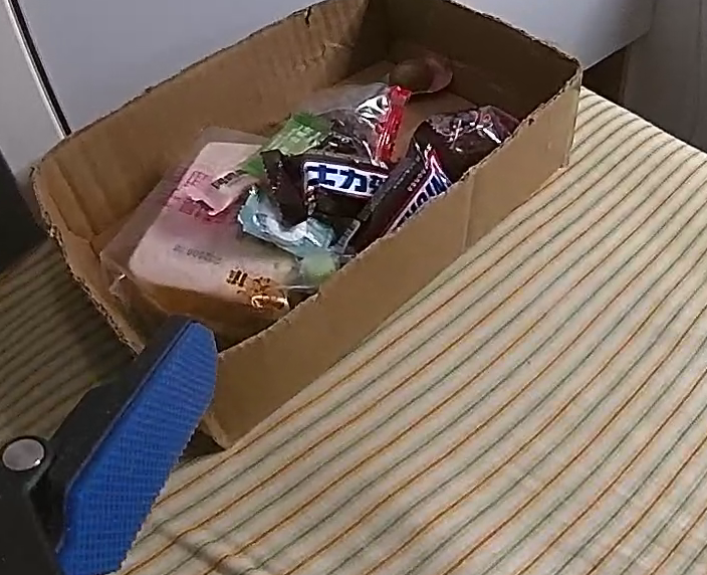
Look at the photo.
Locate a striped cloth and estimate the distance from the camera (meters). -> (606, 422), 0.240 m
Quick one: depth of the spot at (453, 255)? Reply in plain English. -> The z-distance from the camera to the spot at (453, 255) is 0.294 m.
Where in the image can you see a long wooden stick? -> There isn't a long wooden stick in this view.
